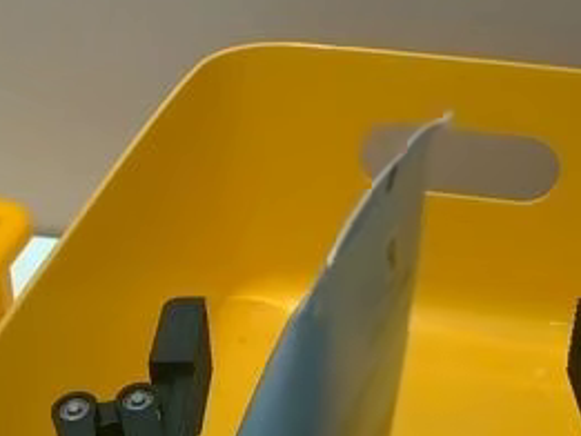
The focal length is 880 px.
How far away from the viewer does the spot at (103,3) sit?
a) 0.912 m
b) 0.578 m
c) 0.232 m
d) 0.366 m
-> d)
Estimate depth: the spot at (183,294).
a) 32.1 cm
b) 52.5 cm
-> a)
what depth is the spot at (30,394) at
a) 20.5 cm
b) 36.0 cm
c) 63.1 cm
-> a)
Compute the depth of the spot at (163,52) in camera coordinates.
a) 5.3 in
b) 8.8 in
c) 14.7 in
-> c)
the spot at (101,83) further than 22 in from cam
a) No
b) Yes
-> a)
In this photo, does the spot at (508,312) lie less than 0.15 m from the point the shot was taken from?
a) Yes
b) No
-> b)
